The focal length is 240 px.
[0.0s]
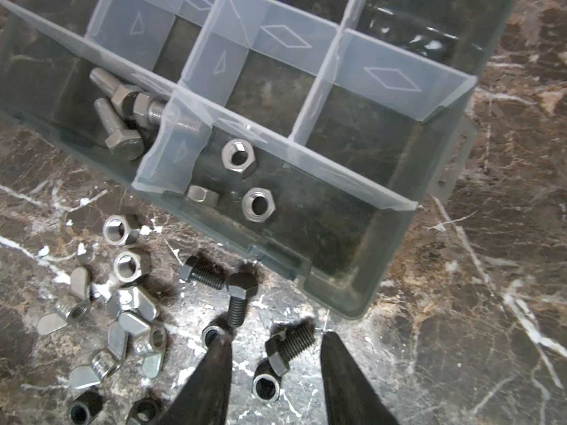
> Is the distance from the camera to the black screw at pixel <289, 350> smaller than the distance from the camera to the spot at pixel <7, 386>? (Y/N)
Y
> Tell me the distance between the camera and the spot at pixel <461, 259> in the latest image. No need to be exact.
171 millimetres
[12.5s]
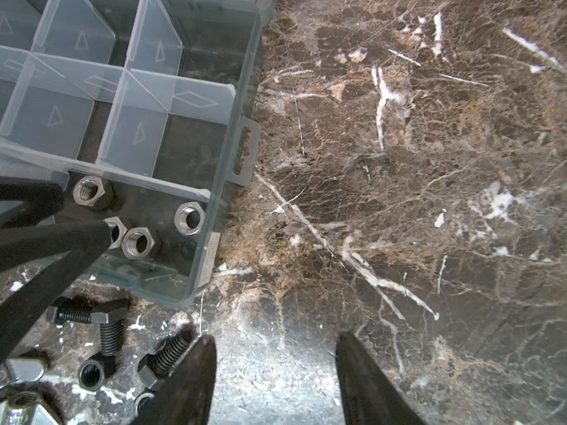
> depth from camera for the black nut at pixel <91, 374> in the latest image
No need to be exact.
180 millimetres
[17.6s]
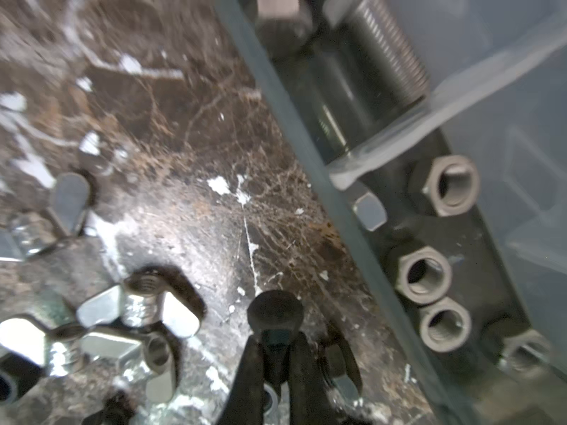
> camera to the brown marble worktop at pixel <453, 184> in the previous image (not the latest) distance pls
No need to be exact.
192 millimetres
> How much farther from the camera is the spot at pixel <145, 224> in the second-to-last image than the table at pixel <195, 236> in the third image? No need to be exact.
80 millimetres
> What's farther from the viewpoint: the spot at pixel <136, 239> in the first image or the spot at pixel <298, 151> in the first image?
The spot at pixel <136, 239> in the first image
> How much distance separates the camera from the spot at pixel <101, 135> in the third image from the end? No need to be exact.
205 millimetres
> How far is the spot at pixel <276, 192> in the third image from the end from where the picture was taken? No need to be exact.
187 millimetres
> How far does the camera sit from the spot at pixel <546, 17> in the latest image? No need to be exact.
104 millimetres
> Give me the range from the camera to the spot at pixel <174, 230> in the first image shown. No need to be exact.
198 millimetres
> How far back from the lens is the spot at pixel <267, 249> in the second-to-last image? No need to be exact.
192 millimetres
